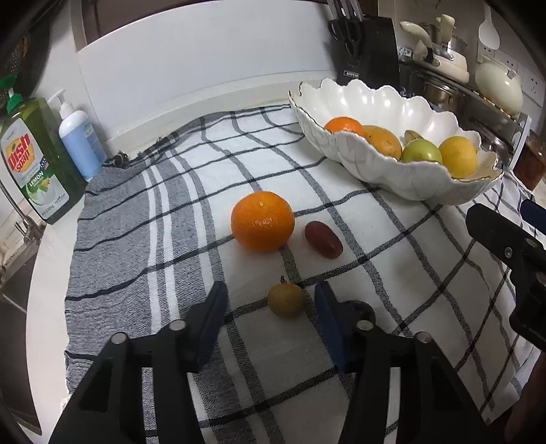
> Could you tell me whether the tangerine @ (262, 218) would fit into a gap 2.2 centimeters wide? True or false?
False
